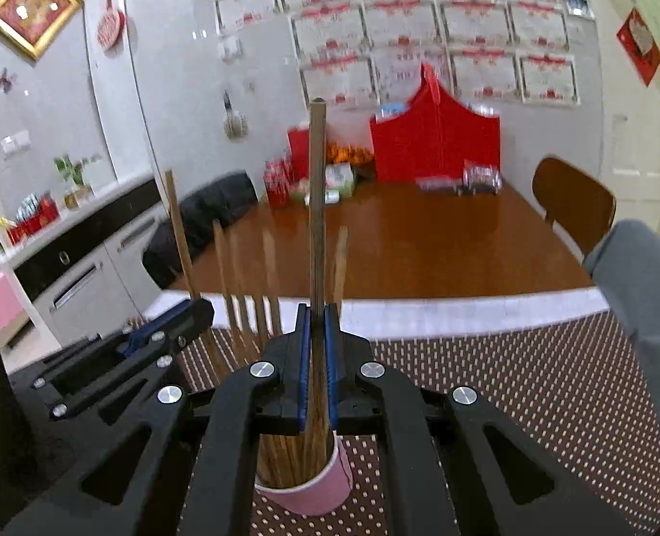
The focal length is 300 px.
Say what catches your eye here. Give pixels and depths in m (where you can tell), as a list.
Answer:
- pink cup (315, 490): 0.159 m
- wooden tabletop (436, 249): 0.540 m
- red bag (436, 143): 0.781 m
- grey sleeve (653, 288)

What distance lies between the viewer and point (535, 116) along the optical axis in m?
0.79

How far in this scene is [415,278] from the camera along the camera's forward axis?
1.571ft

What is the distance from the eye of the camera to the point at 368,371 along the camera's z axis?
0.08 metres

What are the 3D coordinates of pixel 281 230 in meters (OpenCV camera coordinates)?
(-0.118, -0.090, 0.708)

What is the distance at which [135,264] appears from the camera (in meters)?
1.15

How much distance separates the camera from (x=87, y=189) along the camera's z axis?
88.6cm

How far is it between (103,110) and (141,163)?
41.5 cm

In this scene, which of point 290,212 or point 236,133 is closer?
point 290,212

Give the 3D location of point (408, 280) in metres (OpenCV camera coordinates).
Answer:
(0.129, 0.021, 0.479)

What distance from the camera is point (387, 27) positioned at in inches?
29.34

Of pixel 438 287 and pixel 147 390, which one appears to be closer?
pixel 147 390

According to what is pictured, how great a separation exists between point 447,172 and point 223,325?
2.476 feet

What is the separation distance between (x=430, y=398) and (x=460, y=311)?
0.35 metres

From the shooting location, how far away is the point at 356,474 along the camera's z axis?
9.33 inches

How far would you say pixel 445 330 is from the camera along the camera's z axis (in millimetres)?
371

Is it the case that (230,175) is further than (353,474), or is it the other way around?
(230,175)

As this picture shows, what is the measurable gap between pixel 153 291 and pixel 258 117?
0.96 meters
